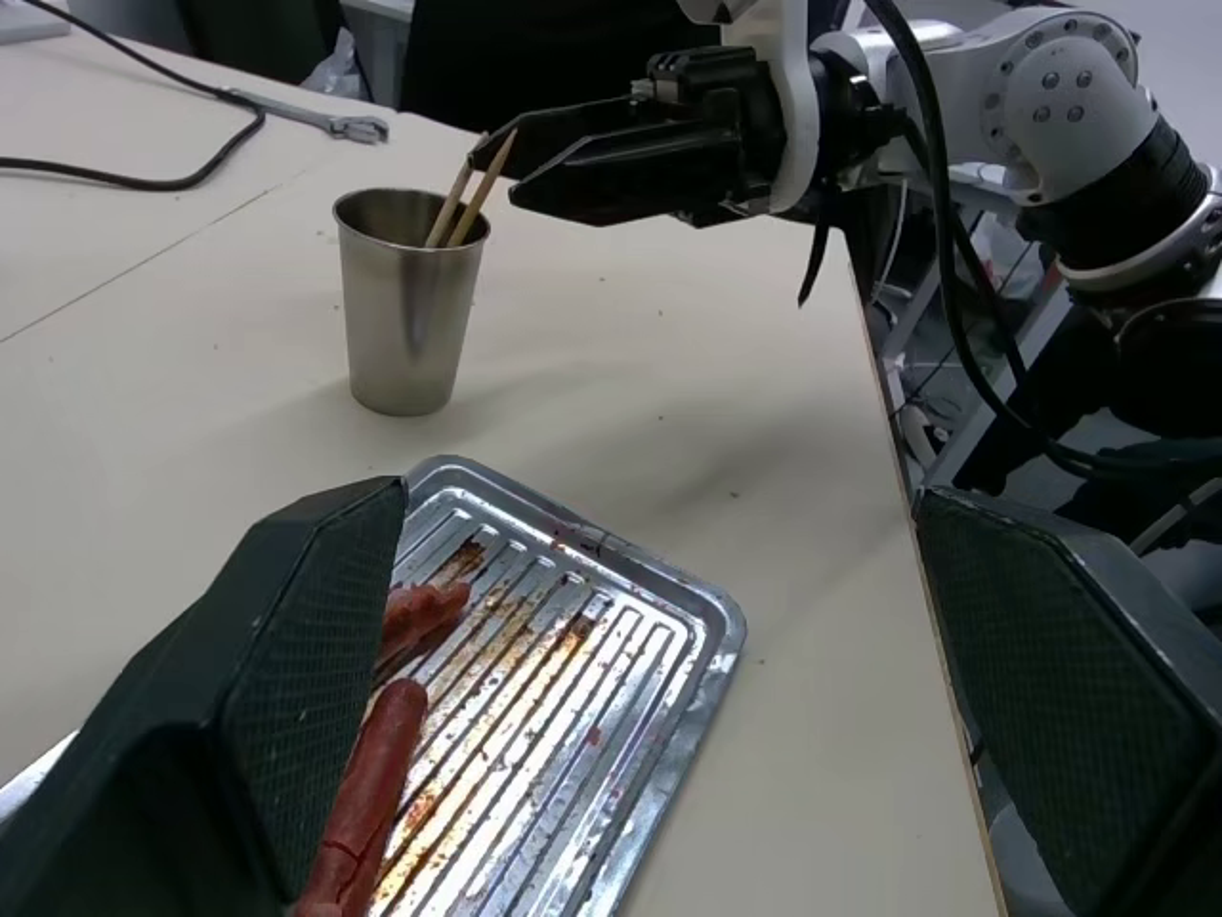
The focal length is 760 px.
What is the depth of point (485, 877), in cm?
19.6
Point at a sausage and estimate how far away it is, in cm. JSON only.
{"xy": [340, 883], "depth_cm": 17.8}
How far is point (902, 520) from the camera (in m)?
0.37
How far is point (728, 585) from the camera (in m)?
0.30
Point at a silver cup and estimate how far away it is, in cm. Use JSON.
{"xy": [409, 291], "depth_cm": 29.4}
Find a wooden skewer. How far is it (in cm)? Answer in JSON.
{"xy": [503, 153], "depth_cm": 29.1}
